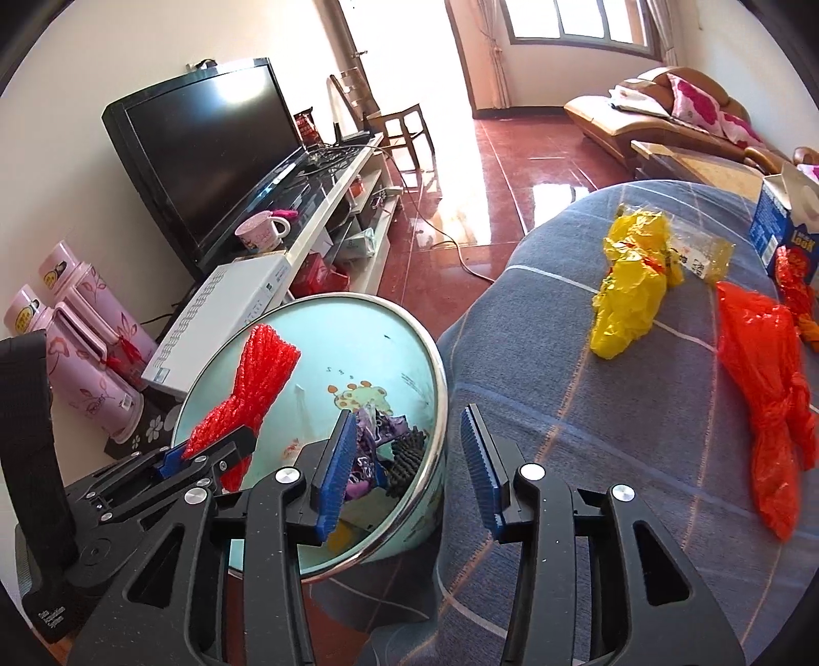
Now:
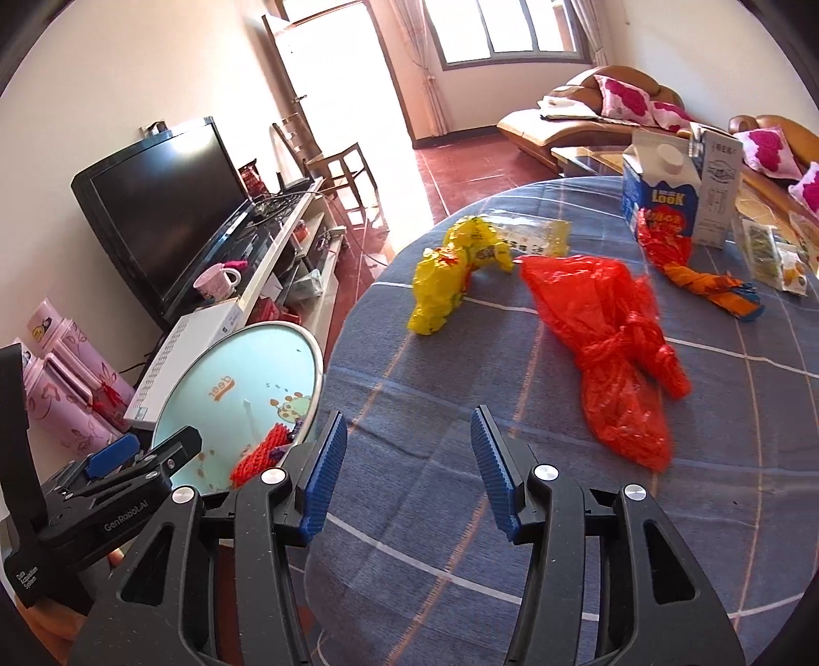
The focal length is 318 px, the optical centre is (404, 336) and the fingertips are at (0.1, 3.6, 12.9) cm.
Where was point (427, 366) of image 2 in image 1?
[612, 406]
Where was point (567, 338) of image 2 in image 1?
[748, 391]
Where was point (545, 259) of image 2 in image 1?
[735, 291]
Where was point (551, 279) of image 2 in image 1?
[745, 320]
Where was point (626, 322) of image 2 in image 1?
[792, 383]
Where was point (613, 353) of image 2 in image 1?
[783, 418]
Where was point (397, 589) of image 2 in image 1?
out of view
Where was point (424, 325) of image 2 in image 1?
[616, 348]
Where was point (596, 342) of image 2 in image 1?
[775, 404]
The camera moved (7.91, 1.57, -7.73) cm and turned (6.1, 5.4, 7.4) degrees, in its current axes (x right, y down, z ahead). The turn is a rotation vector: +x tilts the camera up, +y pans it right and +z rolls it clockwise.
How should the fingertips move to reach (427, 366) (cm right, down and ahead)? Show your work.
Match in image 1: (612, 406)
Lens distortion: too large to triangulate
Depth by eye: about 21.1 cm
Right of the camera = (x - centre x) * depth / focal length = (427 - 404) * 21.1 / 318 = 1.5 cm
Down from the camera = (y - centre y) * depth / focal length = (366 - 336) * 21.1 / 318 = 2.0 cm
Offset = (right, down, depth) - fingertips = (1.5, 2.0, 21.1) - (0.1, 3.6, 12.9) = (1.4, -1.6, 8.2) cm
Between the fingers? no
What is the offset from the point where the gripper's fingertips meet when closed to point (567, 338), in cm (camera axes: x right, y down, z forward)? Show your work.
Match in image 1: (748, 391)
Lens distortion: too large to triangulate
Depth by eye: about 18.0 cm
Right of the camera: about 10.2 cm
Down from the camera: about 0.1 cm
Offset = (right, down, depth) - fingertips = (10.2, 0.1, 18.0) - (0.1, 3.6, 12.9) = (10.1, -3.5, 5.1) cm
Between the fingers? no
